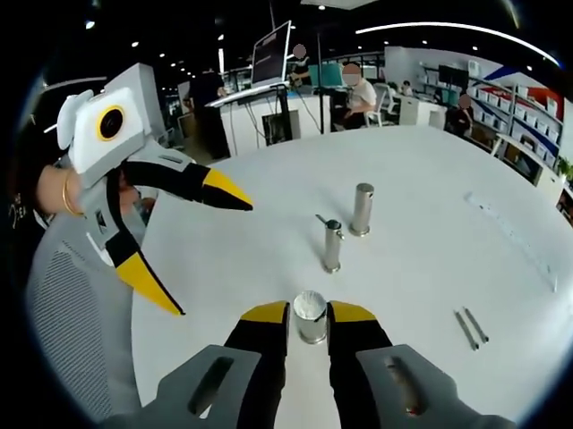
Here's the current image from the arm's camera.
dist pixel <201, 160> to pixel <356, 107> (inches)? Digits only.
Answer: 93.9
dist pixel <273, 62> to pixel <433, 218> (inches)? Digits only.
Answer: 26.8
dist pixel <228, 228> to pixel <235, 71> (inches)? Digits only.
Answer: 189.7
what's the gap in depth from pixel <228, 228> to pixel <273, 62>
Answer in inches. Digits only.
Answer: 9.5
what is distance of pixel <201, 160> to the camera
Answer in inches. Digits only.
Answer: 104.8
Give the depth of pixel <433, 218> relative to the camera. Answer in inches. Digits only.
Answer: 9.1
